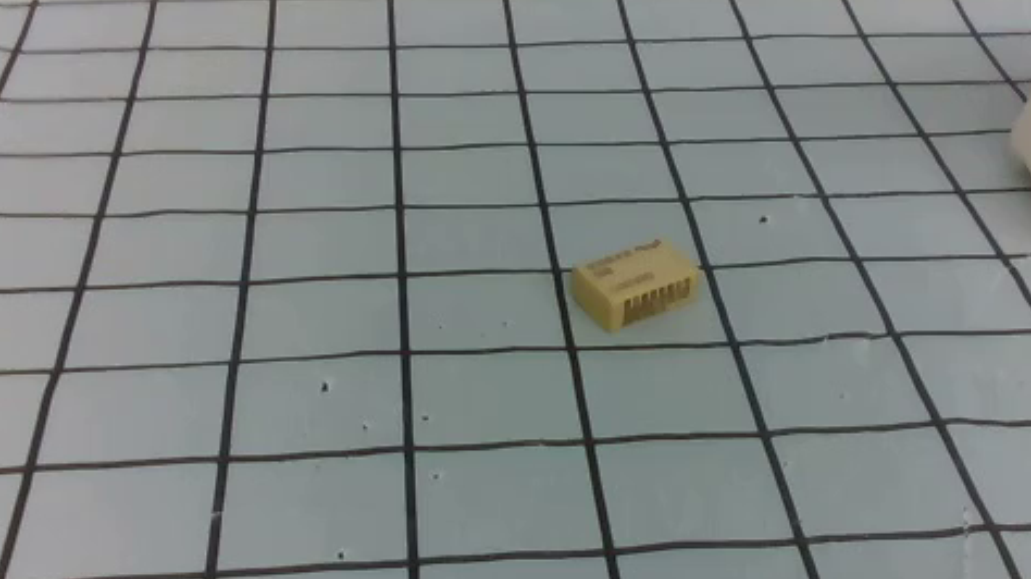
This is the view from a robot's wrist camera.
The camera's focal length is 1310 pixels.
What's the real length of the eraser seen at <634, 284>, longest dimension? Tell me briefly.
About 4 cm.
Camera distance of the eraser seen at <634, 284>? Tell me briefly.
41 cm or so.
